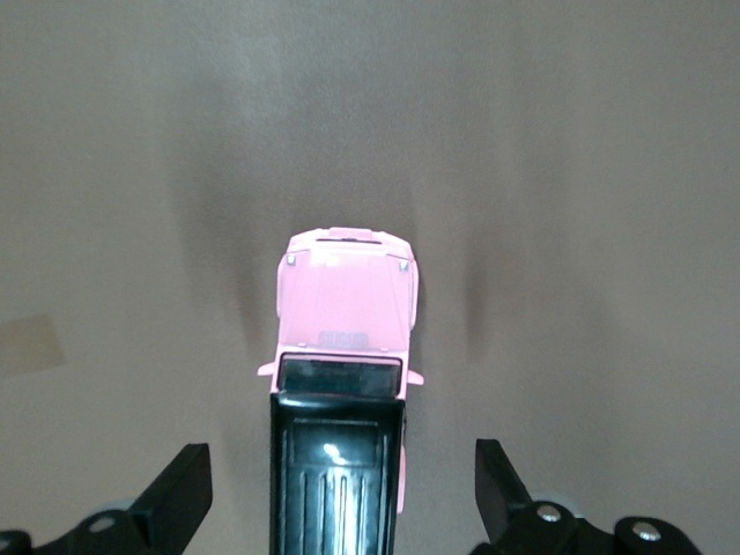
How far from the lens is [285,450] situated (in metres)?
0.132

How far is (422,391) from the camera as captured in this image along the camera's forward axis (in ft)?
0.570

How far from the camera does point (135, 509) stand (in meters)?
0.114

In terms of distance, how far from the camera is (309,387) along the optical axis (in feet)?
0.429

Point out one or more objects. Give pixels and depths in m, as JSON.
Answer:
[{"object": "jeep", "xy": [343, 393], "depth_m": 0.131}]

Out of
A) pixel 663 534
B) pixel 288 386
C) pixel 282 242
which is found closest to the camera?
pixel 663 534

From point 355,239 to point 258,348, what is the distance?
0.197 ft

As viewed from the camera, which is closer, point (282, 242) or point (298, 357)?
point (298, 357)

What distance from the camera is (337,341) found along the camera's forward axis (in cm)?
13.9

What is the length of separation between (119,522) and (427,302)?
0.369 feet

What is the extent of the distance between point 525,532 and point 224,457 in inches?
4.83

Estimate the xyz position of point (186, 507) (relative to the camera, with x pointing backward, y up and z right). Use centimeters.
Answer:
(-13.1, -6.6, -5.5)

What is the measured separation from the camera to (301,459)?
13.2 cm

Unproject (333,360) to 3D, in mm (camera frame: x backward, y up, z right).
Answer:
(-135, -23, -12)

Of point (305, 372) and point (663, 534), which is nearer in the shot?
point (663, 534)

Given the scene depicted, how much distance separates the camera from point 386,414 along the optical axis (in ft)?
0.427

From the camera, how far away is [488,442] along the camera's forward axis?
5.69 inches

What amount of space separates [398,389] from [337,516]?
0.043 meters
